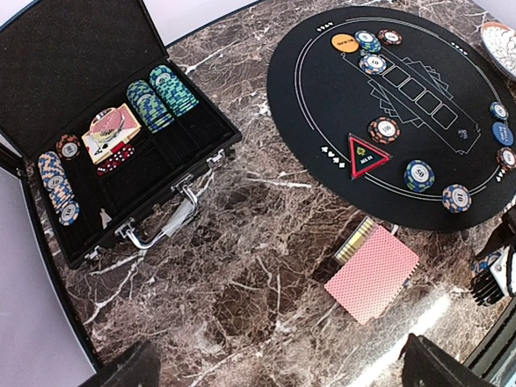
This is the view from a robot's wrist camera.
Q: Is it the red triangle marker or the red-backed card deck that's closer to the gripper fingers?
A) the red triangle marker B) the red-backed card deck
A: B)
